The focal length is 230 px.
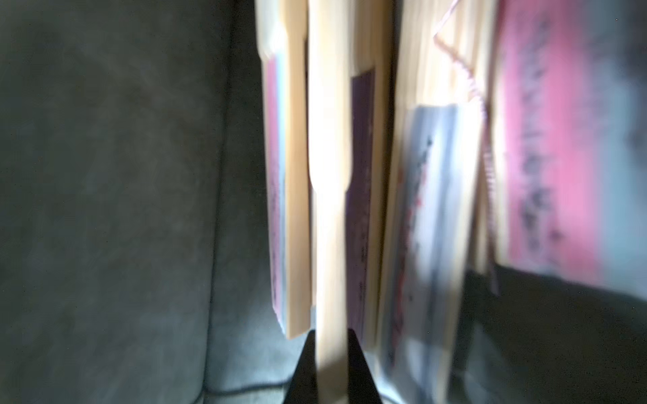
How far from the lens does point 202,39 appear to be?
11.9 cm

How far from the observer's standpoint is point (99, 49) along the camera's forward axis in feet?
0.256

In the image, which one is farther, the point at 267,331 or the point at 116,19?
the point at 267,331

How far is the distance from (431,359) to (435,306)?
0.069 feet

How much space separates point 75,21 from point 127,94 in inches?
0.82

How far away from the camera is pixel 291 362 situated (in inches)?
4.57

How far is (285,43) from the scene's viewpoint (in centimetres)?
7.9

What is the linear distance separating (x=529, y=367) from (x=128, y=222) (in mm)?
146

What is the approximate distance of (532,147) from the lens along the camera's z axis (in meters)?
0.061

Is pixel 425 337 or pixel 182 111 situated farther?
pixel 182 111

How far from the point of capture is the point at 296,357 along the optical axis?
0.116 m

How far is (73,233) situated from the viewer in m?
0.070

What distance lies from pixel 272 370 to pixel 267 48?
140mm

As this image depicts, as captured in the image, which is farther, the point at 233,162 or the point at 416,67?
the point at 233,162

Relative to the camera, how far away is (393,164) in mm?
83

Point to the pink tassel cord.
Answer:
(486, 167)

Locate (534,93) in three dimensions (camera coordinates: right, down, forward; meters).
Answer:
(0.055, -0.028, 0.060)

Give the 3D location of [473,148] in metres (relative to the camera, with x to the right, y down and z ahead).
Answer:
(0.045, -0.017, 0.070)
